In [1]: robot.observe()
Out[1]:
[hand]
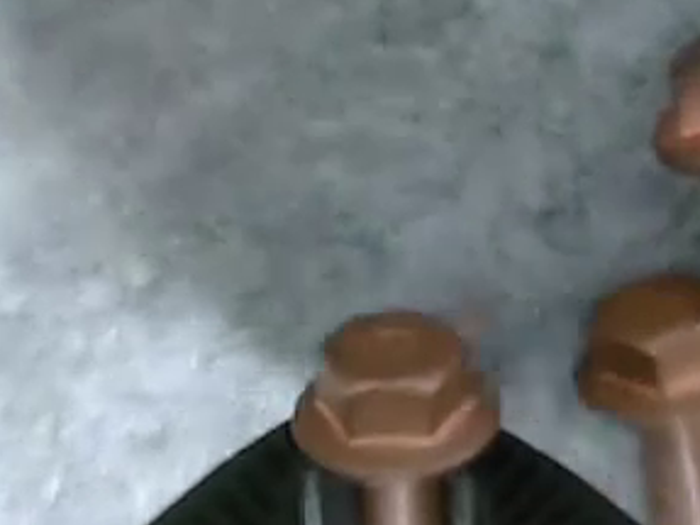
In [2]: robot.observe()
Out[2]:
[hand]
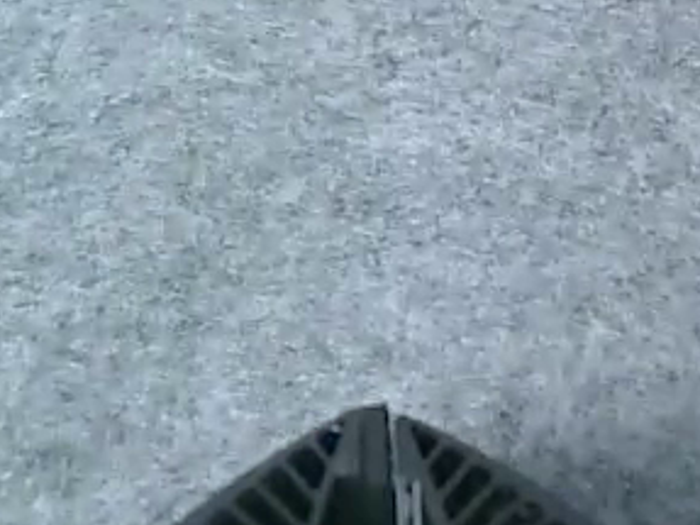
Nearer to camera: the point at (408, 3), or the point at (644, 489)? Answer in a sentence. Of the point at (408, 3) and the point at (644, 489), the shallower in depth is the point at (644, 489).
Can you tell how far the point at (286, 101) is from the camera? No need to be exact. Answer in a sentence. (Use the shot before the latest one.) Measured from the camera, the point at (286, 101) is 12 centimetres away.
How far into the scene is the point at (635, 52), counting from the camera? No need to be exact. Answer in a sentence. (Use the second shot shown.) Measured from the camera, the point at (635, 52) is 24 centimetres away.
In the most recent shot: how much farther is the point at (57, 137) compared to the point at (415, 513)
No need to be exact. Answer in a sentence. The point at (57, 137) is farther from the camera than the point at (415, 513) by 12 centimetres.
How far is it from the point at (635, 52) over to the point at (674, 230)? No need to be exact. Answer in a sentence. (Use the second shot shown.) The direct distance between the point at (635, 52) and the point at (674, 230) works out to 5 centimetres.
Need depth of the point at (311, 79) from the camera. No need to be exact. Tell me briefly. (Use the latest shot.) The point at (311, 79) sits 24 centimetres from the camera.
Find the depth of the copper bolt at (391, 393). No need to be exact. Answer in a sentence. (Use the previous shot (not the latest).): Relative to the camera, the copper bolt at (391, 393) sits at a depth of 10 centimetres.
